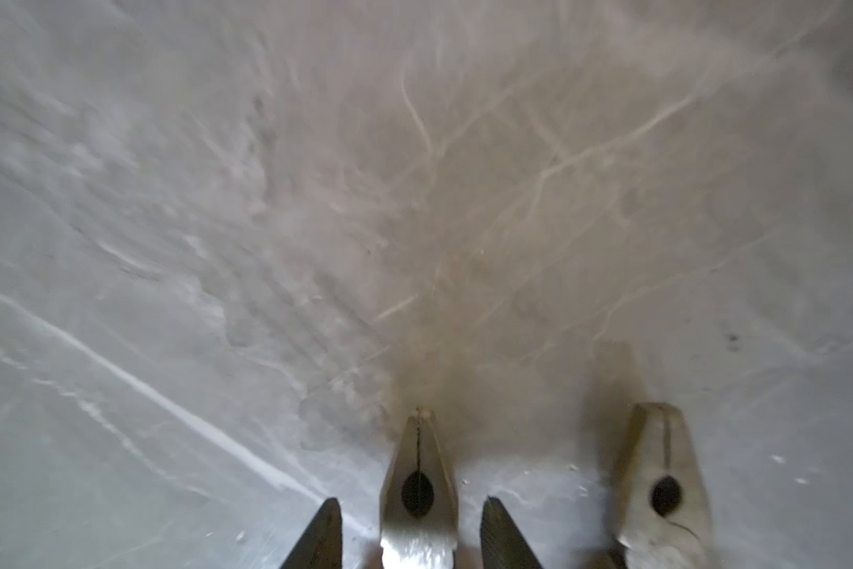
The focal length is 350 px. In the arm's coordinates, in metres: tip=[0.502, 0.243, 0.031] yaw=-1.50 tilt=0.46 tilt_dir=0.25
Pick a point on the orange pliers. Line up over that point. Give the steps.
Orange pliers: pixel (417, 545)
Spot straight below the gripper: (407, 511)
Gap right in the picture ≈ 0.002 m
Gap up in the picture ≈ -0.010 m
Picture right, in the arm's axes = (cos(yaw), sin(yaw)) = (cos(-1.50), sin(-1.50)) = (0.071, -0.997)
Picture up, in the arm's axes = (-sin(yaw), cos(yaw)) = (0.997, 0.071)
Move = gap right · picture right + gap up · picture up = 0.002 · (0.071, -0.997) + (-0.010) · (0.997, 0.071) = (-0.010, -0.003) m
Target = tip + move = (0.502, 0.243) + (-0.010, -0.003) = (0.492, 0.240) m
Distance to move = √((-0.010)² + (-0.003)²) = 0.010 m
Already lined up (within 0.02 m)? 0.010 < 0.02, so yes
